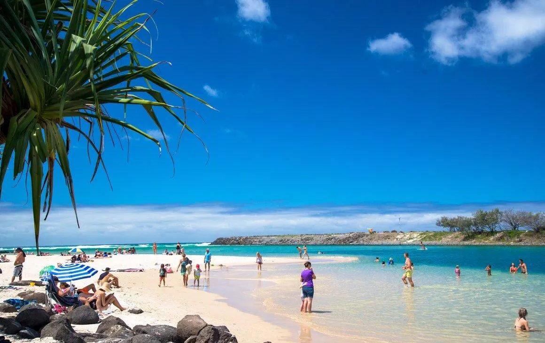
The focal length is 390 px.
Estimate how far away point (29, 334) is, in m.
6.312
